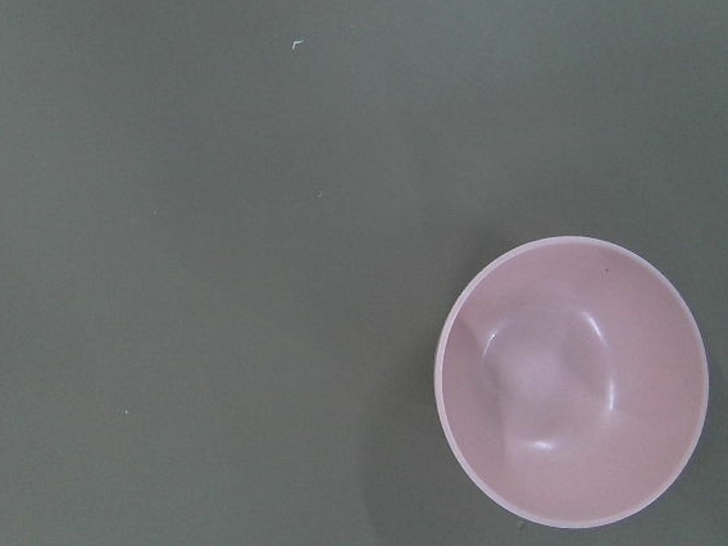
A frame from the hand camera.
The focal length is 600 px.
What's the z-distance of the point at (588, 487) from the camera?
30.3 centimeters
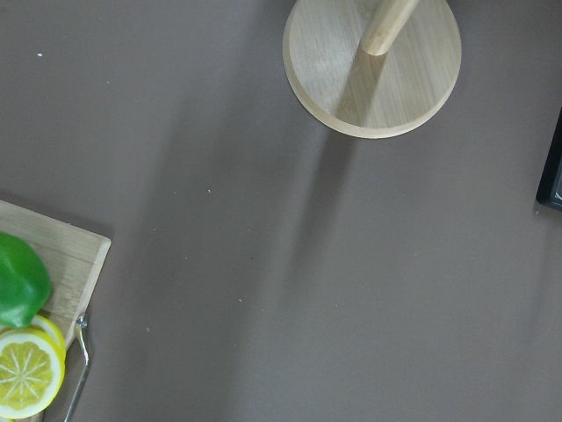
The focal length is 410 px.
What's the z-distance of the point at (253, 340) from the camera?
31.8 centimeters
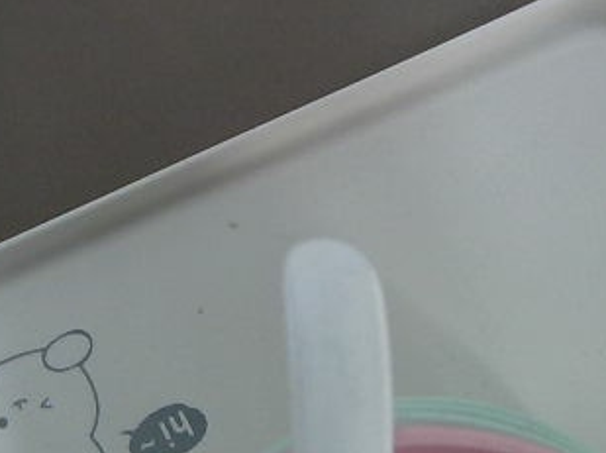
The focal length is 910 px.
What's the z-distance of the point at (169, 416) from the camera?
30.0 centimeters
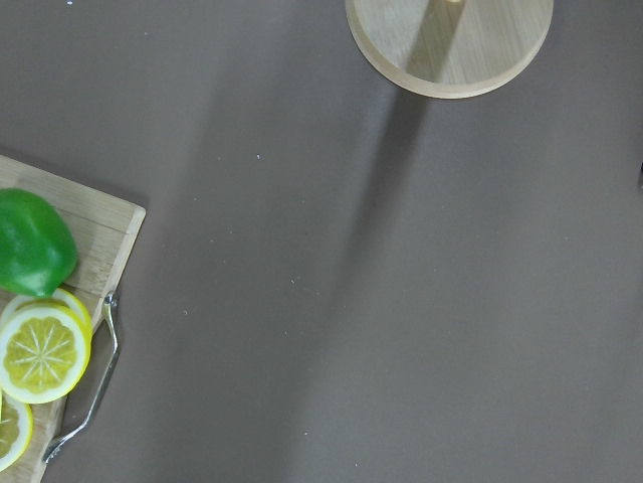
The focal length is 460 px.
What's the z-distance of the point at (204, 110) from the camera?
32.8 centimeters
